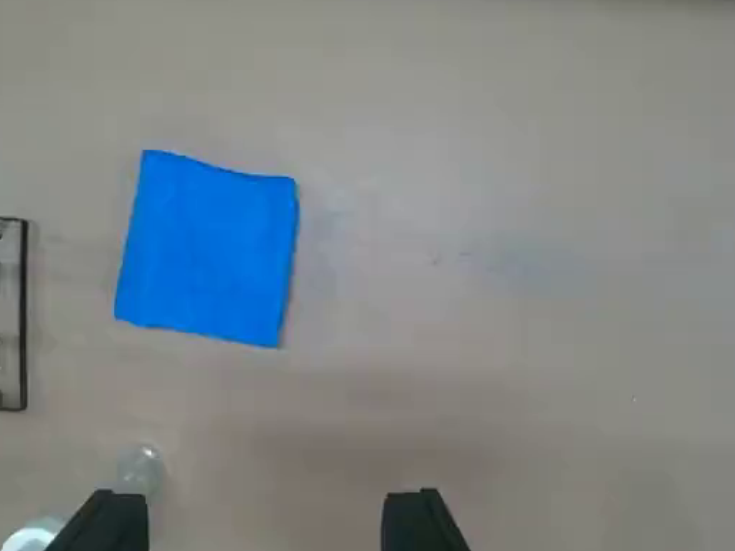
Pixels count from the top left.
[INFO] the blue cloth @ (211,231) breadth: 17.8 cm
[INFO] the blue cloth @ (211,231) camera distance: 58.5 cm
